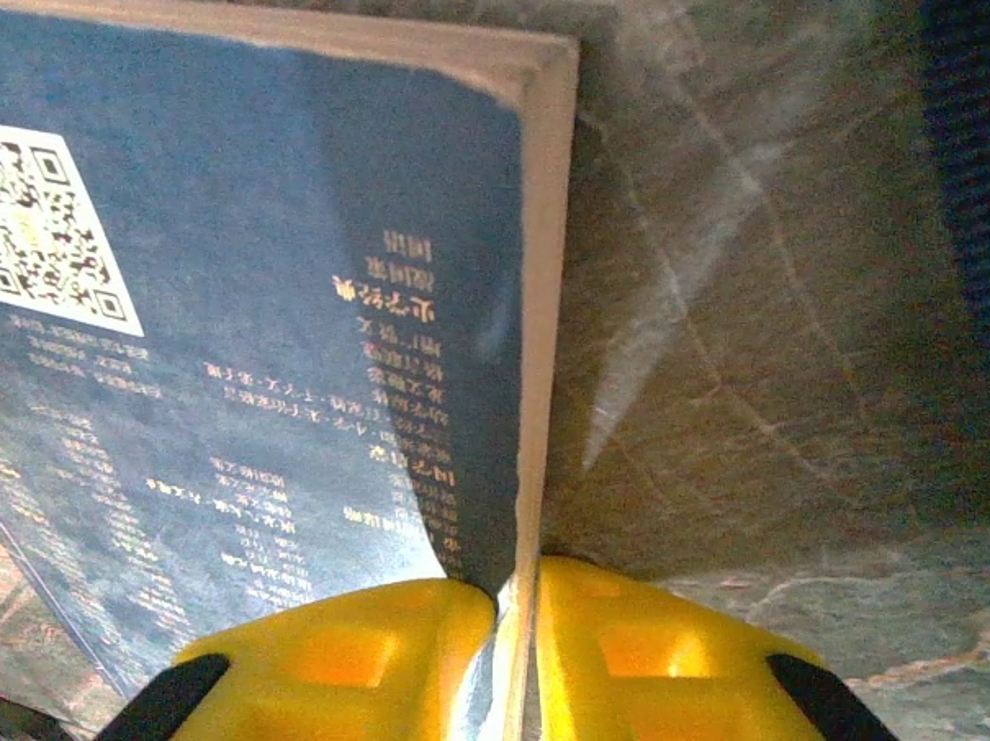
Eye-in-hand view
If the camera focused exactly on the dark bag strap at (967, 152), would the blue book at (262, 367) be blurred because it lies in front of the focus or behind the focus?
Behind the focus
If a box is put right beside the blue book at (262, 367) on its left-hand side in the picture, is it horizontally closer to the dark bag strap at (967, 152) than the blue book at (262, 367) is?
No
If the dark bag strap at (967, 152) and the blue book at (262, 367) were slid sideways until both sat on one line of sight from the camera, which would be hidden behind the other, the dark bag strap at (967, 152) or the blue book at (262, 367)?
The blue book
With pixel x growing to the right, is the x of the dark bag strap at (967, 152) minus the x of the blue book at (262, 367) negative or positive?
Positive
